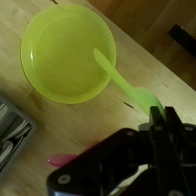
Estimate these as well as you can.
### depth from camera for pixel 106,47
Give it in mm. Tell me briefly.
The camera is separated from pixel 106,47 by 390 millimetres.

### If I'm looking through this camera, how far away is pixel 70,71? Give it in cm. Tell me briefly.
Relative to the camera, pixel 70,71 sits at a depth of 41.2 centimetres.

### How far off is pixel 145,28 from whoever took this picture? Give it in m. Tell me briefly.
Pixel 145,28 has a depth from the camera of 1.228 metres.

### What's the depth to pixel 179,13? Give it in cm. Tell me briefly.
Along the camera's viewing axis, pixel 179,13 is 118.1 centimetres out.

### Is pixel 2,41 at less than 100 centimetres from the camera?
yes

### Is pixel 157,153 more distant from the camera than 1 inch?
yes

